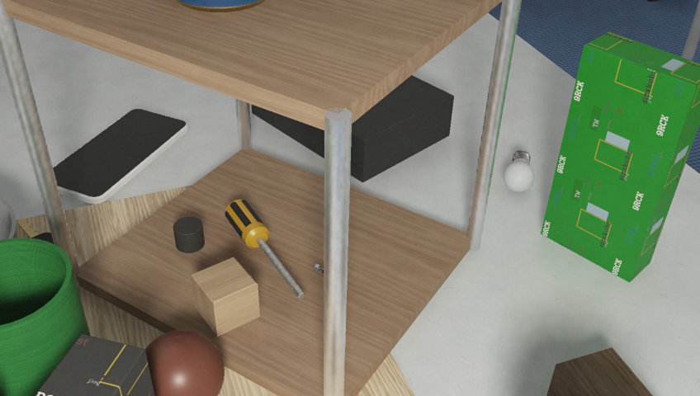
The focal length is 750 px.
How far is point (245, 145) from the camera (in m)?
0.733
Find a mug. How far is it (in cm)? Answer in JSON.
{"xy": [44, 328], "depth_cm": 42.5}
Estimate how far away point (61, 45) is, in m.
0.938
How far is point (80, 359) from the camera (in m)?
0.406
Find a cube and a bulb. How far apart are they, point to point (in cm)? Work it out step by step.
Cube: at (225, 296), depth ≈ 52.4 cm
Bulb: at (519, 172), depth ≈ 69.5 cm
Difference across the image ≈ 26.1 cm
Depth difference = 69.5 − 52.4 = 17.1 cm
Straight-line distance = √(difference across the image² + depth difference²) = √(26.1² + 17.1²) = 31.2 cm
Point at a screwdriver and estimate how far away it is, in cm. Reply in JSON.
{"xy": [257, 237], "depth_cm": 60.8}
